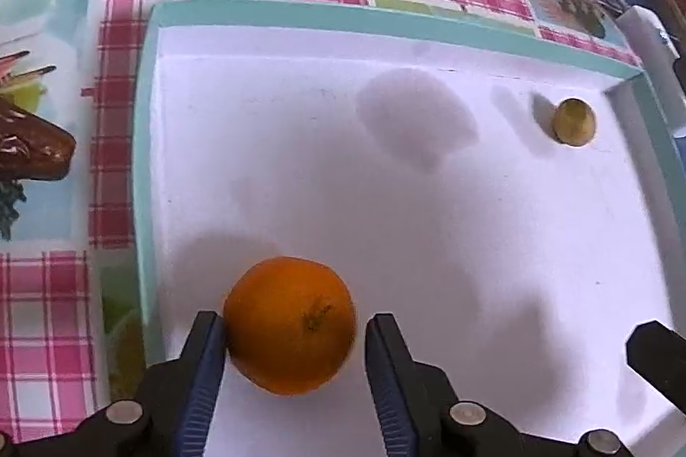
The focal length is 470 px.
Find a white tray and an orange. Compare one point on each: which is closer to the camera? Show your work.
White tray: at (377, 144), depth ≈ 18.3 cm
Orange: at (288, 316), depth ≈ 11.6 cm
Depths: 11.6 < 18.3
Closer to the camera: orange
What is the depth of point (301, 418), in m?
0.140
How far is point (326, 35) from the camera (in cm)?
17.9
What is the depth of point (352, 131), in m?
0.182
